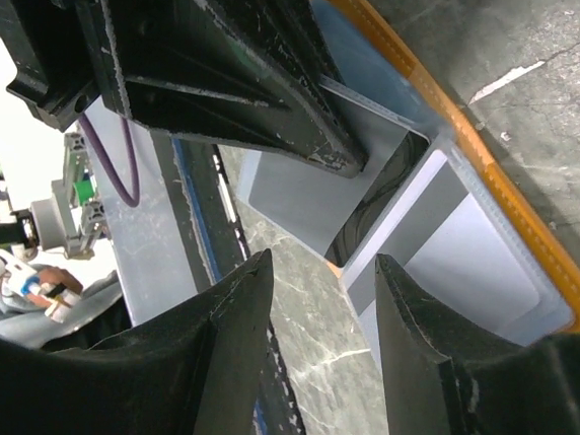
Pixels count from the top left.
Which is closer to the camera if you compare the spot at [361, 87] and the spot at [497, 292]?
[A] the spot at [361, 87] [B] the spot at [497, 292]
[B]
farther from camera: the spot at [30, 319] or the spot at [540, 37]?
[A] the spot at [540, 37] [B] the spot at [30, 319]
[B]
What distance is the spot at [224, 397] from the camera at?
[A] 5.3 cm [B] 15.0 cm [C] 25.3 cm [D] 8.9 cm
[D]
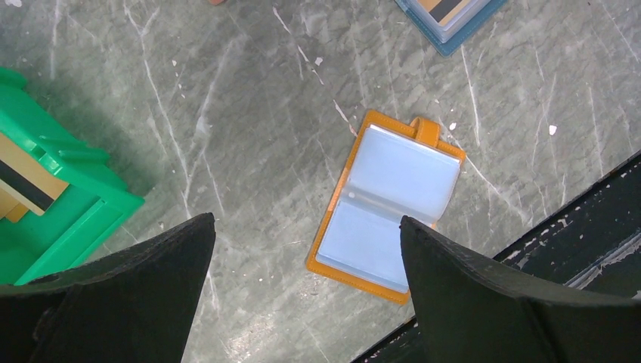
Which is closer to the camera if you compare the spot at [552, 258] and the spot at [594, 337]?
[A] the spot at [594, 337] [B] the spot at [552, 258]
[A]
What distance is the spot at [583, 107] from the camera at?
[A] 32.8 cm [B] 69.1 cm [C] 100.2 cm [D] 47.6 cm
[A]
